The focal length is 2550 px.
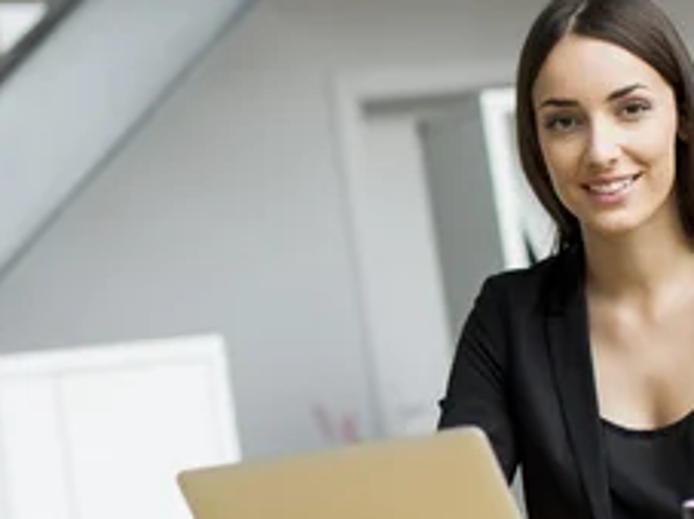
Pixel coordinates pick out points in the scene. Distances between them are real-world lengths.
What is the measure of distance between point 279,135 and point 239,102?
17cm

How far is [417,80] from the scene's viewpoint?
8124 millimetres

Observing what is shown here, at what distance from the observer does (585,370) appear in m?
2.60

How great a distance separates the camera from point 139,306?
24.9 ft

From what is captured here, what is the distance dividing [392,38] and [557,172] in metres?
5.57

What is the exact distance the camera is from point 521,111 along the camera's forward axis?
8.73ft

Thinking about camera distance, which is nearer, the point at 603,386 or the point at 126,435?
the point at 603,386

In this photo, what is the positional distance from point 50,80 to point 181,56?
0.30 meters

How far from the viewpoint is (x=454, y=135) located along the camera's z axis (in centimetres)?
579

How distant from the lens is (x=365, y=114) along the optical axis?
26.7 ft

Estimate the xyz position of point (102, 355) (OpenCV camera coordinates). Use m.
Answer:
(-0.47, 0.19, 4.94)

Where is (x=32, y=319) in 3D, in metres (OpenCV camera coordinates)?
(-0.92, 0.17, 7.41)

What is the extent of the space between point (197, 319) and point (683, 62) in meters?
5.16

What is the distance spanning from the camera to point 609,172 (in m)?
2.53

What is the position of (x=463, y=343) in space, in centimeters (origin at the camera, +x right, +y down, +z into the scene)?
(12, 9, 272)

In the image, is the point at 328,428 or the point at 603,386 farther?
the point at 328,428

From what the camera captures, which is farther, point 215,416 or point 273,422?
point 273,422

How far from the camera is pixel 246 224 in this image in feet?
25.6

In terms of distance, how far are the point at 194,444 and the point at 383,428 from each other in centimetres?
294

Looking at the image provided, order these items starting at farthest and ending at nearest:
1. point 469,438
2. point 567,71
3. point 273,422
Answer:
point 273,422 → point 567,71 → point 469,438

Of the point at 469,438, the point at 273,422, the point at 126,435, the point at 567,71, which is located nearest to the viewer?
the point at 469,438

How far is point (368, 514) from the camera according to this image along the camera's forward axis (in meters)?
1.89

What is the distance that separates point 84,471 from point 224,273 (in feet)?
9.43
